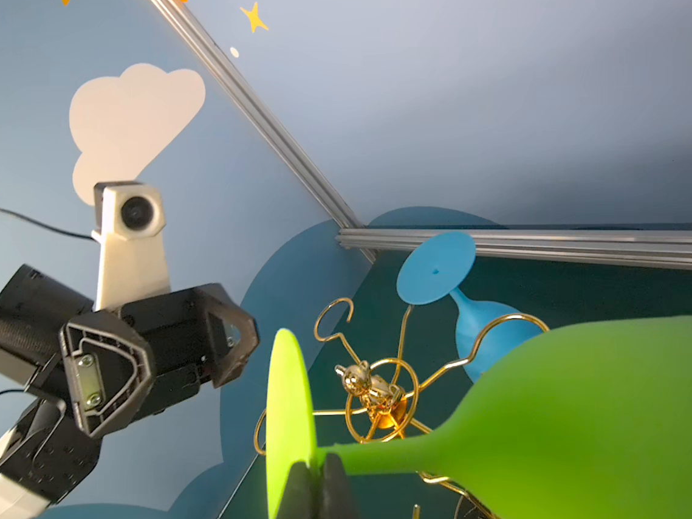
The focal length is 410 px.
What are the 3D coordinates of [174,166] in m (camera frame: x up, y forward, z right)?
(0.171, 0.763, -0.336)

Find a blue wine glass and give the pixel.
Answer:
[477, 327]

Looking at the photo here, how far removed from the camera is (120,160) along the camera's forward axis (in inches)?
27.70

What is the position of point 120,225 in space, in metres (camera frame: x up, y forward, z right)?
(0.021, 0.245, -0.143)

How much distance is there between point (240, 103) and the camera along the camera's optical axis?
2.692ft

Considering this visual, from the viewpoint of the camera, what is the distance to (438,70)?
21.29 inches

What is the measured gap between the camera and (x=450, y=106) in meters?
0.578

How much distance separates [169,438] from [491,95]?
79.2 centimetres

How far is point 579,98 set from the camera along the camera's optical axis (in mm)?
480

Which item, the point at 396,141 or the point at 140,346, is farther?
the point at 396,141

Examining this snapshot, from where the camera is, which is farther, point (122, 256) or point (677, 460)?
point (122, 256)

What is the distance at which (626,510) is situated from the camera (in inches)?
4.43

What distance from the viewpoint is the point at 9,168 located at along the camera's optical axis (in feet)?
1.991

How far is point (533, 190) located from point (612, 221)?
10.5 centimetres

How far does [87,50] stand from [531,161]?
735 mm

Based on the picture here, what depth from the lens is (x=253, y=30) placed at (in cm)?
66.9

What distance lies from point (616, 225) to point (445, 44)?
0.328 metres

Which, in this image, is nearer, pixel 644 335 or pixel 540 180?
pixel 644 335
